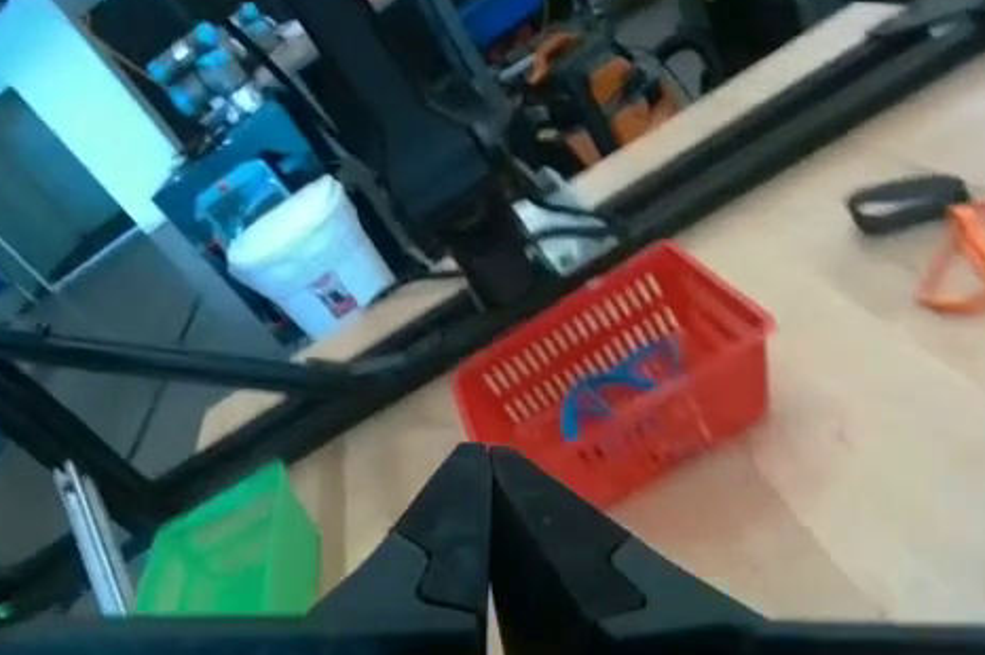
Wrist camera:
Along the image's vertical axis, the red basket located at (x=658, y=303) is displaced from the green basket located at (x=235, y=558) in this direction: up.
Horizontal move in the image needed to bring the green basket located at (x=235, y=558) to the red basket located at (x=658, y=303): right.
